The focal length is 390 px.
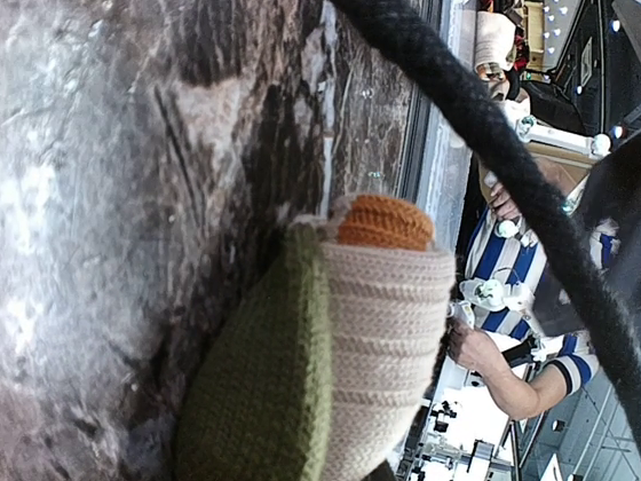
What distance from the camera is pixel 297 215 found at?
0.281ft

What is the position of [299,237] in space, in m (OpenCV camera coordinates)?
(-0.004, 0.000, 0.067)

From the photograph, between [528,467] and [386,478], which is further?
[528,467]

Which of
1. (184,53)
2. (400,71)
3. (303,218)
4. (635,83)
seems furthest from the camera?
(635,83)

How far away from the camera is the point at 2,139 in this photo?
2.7 cm

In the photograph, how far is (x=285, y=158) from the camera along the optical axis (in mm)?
76

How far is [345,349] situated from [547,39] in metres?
4.998

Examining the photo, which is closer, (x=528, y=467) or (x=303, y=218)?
(x=303, y=218)

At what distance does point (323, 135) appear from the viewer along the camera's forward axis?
9.0cm

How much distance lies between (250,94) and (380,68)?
0.076m

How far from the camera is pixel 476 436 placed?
2.766m

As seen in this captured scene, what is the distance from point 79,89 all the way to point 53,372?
0.031 meters

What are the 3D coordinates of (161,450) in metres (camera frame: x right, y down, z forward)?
(-0.026, 0.035, 0.055)

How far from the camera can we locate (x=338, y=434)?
6.5 cm

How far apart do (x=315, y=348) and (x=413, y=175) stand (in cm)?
15.5

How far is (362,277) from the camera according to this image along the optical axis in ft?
0.220

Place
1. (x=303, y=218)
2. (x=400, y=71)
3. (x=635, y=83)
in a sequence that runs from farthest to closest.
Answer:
(x=635, y=83) > (x=400, y=71) > (x=303, y=218)

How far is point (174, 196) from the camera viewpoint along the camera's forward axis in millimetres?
50

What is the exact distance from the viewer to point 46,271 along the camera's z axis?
3.4 centimetres

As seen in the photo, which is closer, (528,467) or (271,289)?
(271,289)

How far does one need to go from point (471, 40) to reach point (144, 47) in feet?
1.527

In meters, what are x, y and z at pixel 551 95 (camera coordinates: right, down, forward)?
(1.483, -0.934, 2.116)

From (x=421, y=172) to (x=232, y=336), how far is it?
0.573 feet
